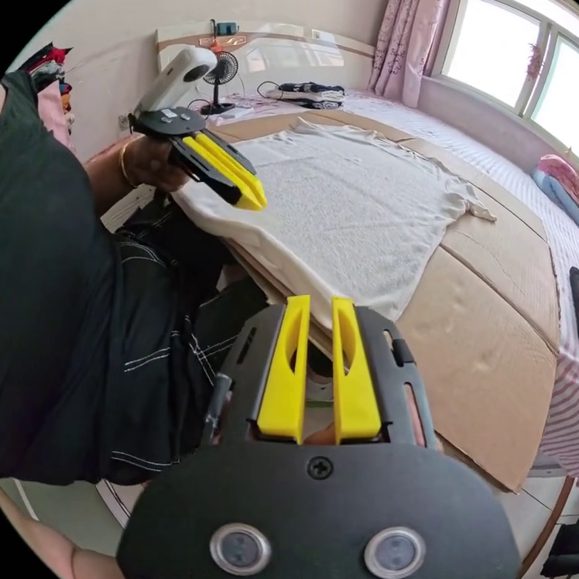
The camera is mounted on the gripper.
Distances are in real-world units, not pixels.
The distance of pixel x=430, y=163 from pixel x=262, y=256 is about 27 inches.
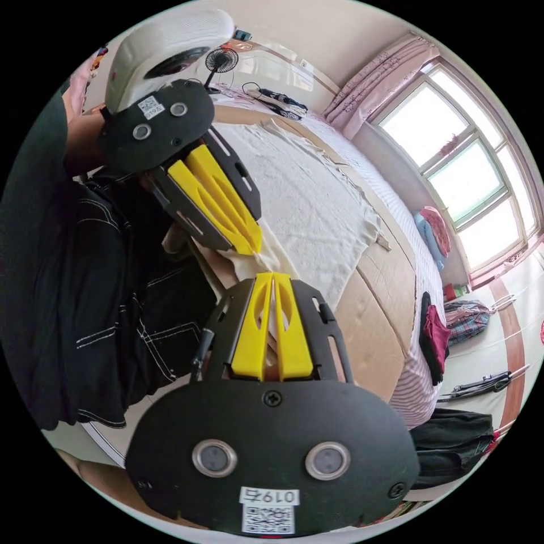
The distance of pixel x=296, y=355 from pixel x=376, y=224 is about 26 inches.
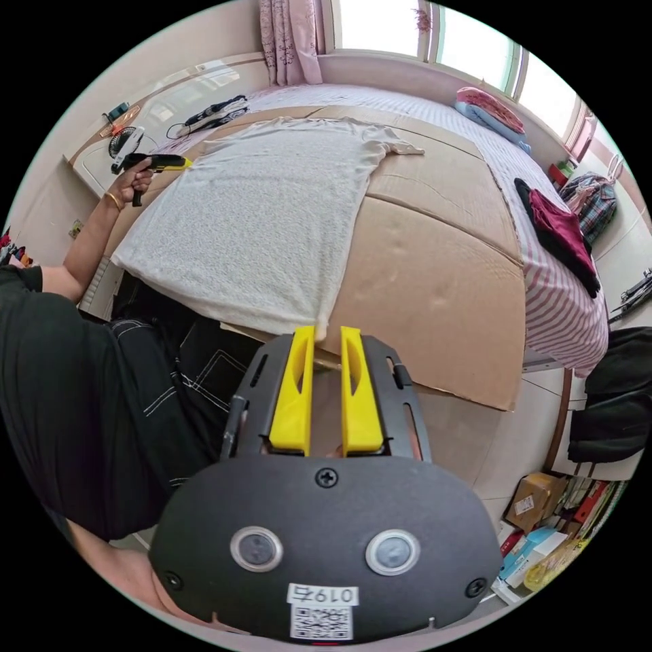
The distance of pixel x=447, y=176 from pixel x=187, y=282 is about 23 inches.
